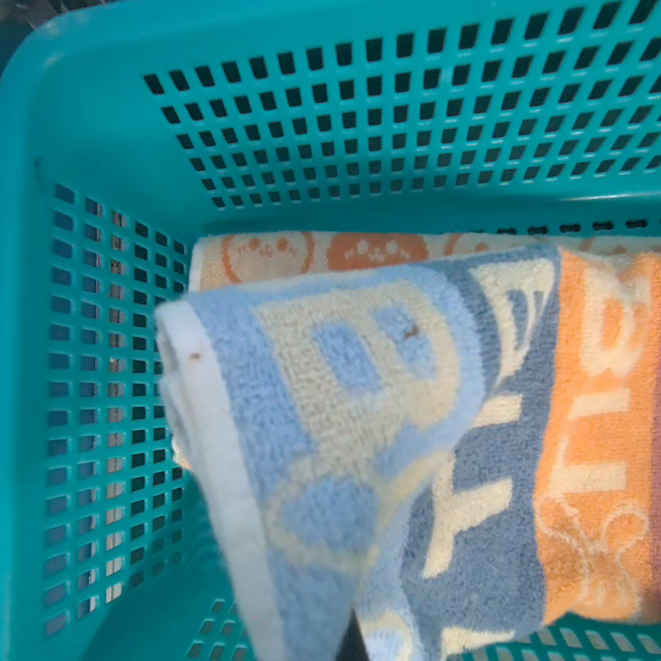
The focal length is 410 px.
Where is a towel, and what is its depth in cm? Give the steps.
Location: (492, 441)
Edges: (501, 252), (552, 620)
Apparent size = sqrt((552 - 501)**2 + (620 - 252)**2) = 372 px
True size ~ 13.2 cm
Distance = focal length * true size / apparent size = 410 * 13.2 / 372 = 14.5 cm
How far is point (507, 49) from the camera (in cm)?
13.5
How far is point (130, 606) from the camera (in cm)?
18.9
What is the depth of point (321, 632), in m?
0.070
